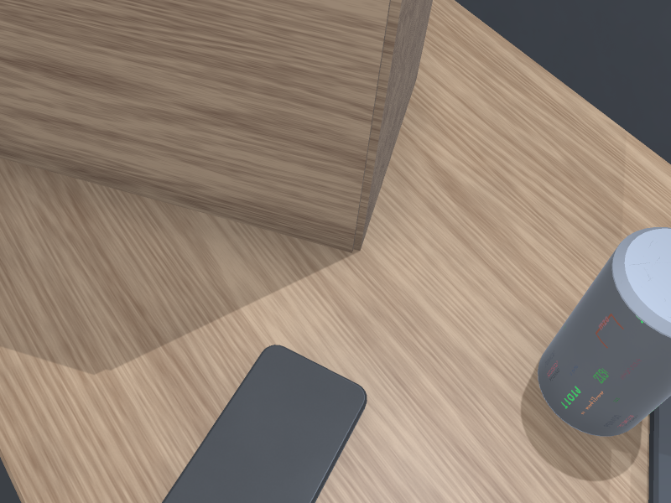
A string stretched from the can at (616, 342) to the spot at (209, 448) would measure 22 cm.
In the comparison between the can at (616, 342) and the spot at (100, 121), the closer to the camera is the can at (616, 342).
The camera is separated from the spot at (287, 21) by 32 cm.
